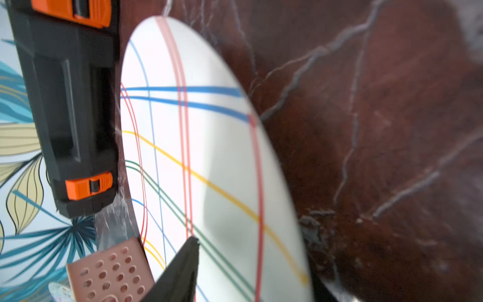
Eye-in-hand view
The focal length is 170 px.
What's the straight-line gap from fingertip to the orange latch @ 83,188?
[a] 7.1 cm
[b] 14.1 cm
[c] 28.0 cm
[c]

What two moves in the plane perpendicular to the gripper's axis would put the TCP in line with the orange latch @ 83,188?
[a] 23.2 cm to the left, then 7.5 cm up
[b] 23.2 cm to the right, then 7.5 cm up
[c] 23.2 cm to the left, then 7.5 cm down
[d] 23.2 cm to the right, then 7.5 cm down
[c]

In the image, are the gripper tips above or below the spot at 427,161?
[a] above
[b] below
[b]

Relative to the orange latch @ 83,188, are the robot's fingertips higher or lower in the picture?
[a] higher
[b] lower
[b]

